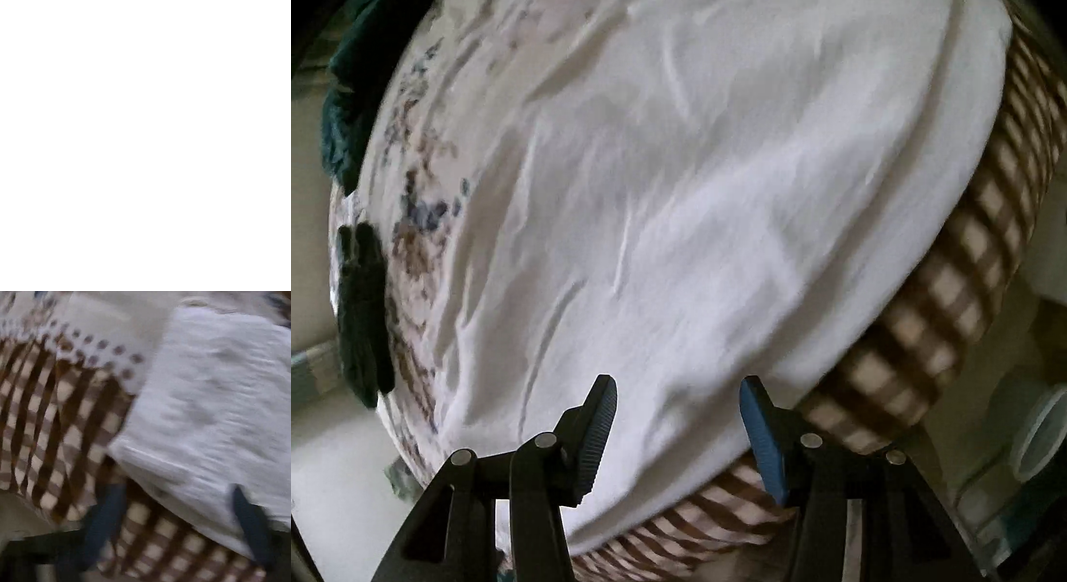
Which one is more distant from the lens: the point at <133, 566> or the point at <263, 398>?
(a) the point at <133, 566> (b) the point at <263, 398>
a
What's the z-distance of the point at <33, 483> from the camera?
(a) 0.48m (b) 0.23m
b
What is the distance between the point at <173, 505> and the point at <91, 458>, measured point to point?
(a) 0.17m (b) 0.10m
b
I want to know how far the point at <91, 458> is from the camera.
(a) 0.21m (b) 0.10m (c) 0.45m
a
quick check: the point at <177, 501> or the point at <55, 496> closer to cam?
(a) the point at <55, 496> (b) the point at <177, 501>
b
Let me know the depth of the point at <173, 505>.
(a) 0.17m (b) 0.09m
a
